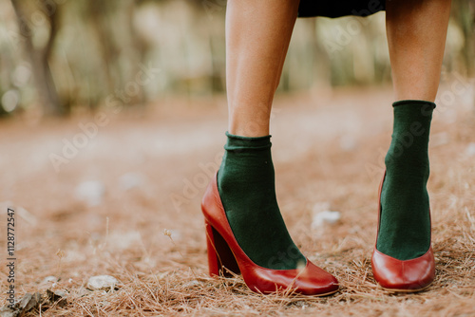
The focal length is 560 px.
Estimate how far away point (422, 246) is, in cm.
86.0
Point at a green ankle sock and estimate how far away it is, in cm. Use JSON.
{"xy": [407, 184], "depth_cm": 90.3}
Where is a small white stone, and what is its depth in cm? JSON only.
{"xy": [102, 283], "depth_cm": 92.9}
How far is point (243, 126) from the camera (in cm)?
87.8
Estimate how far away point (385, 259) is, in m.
0.85
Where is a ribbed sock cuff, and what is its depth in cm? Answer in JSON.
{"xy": [247, 142], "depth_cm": 87.4}
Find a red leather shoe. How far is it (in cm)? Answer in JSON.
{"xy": [249, 269], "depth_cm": 86.6}
